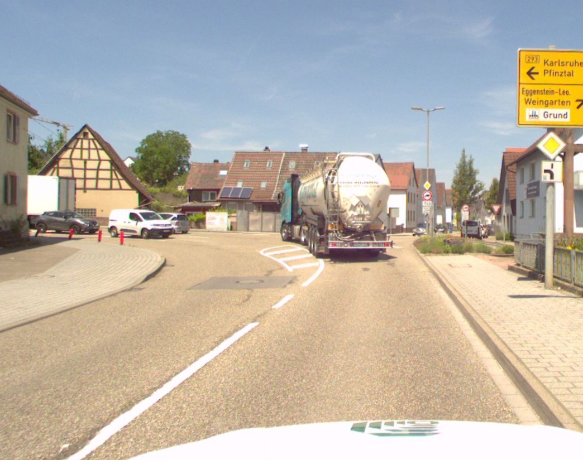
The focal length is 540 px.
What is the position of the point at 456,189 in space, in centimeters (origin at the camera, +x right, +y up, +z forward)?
(1562, 375, 4864)

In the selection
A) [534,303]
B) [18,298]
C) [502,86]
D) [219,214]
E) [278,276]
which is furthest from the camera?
[219,214]

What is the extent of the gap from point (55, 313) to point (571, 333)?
8351 mm

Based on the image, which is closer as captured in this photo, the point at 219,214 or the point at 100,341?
the point at 100,341

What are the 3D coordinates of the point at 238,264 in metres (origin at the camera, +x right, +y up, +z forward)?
(-1.64, -1.18, 19.46)

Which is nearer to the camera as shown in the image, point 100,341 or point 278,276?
point 100,341

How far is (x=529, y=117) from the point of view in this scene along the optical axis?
9.80 meters

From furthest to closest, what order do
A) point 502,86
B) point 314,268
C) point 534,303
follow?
point 314,268
point 502,86
point 534,303

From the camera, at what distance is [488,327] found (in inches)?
261

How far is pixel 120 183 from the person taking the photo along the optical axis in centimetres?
5077

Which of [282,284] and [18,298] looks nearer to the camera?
[18,298]

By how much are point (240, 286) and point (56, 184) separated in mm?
34227

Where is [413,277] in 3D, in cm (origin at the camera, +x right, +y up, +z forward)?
(325, -123, 1380)

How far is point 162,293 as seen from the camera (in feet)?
41.4

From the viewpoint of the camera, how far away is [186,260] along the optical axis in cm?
2149

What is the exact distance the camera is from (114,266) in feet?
59.9

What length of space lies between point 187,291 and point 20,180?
23358mm

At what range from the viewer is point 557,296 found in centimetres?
893

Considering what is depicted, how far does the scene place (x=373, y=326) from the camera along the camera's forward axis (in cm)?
768

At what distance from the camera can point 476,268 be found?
14.5 meters

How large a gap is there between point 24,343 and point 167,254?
55.1ft

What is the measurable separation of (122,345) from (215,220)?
138 ft

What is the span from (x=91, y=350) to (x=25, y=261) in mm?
14534
